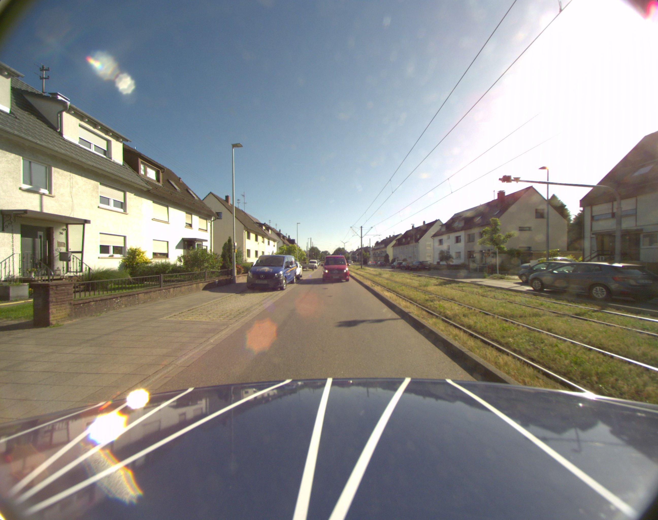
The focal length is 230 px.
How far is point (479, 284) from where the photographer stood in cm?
1589

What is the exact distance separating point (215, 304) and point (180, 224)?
44.4 feet

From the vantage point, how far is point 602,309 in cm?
733

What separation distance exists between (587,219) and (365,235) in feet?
81.2

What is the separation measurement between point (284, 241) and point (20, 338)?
57.8 meters

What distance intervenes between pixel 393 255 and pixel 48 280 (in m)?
78.1

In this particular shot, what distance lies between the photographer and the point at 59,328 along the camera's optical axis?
522 cm

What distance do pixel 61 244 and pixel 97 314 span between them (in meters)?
7.66

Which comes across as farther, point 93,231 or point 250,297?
point 93,231

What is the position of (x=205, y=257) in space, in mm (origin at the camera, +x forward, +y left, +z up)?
(12639, 6831, 279)

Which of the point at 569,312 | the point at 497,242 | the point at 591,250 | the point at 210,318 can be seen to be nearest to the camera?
the point at 210,318

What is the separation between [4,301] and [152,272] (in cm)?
579

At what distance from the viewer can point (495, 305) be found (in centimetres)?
833

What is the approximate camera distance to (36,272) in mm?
9510

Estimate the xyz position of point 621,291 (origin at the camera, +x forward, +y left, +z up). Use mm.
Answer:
(8114, -10206, -1023)

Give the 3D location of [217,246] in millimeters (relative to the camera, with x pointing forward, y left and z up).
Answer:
(32579, 15844, 2293)

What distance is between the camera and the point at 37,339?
467cm

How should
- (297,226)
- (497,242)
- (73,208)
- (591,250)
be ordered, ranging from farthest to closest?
(297,226) > (591,250) > (497,242) > (73,208)

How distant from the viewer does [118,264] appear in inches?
520

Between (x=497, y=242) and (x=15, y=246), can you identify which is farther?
(x=497, y=242)

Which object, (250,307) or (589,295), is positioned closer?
(250,307)

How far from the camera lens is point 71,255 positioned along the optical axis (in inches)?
411

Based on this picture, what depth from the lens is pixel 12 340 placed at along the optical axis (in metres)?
4.62
